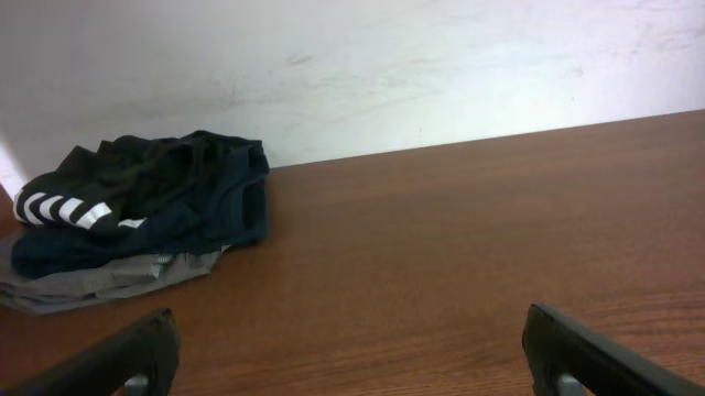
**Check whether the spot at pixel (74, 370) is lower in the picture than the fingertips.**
Yes.

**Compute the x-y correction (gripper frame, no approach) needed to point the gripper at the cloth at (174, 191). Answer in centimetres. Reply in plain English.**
To center the cloth at (174, 191) on the tool axis, the gripper moves 19.8 cm to the left and 9.4 cm down.

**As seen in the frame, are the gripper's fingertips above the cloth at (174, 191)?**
No.

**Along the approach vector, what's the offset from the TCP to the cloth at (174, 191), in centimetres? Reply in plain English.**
Around 28.5 cm to go.

